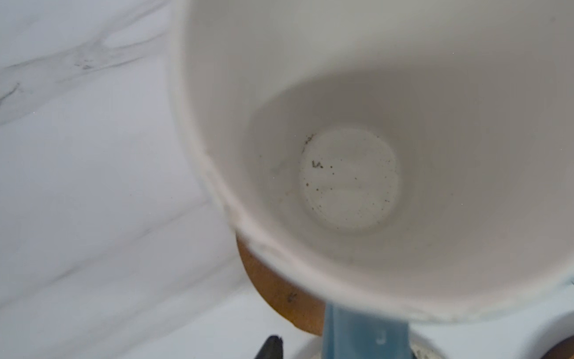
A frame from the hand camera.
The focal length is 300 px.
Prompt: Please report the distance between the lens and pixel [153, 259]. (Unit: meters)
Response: 0.156 metres.

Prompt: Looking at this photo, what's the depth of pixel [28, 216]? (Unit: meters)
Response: 0.166 metres.

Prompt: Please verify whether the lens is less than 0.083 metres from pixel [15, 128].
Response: No.

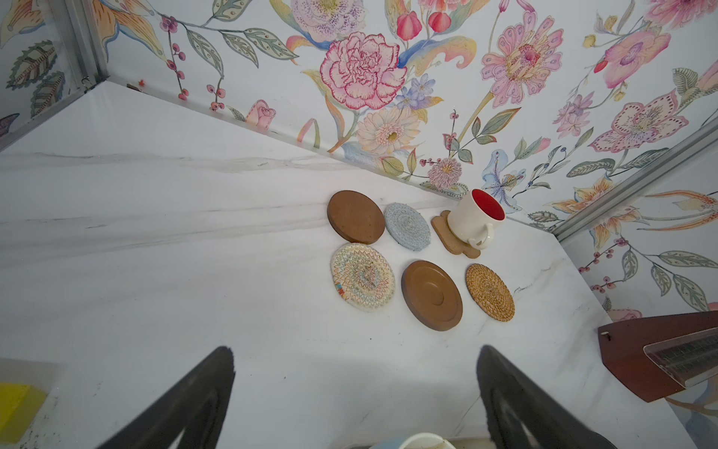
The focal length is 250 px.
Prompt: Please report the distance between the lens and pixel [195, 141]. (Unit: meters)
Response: 0.411 metres.

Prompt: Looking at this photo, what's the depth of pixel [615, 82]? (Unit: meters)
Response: 0.502 metres.

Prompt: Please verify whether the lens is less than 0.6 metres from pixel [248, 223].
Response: Yes.

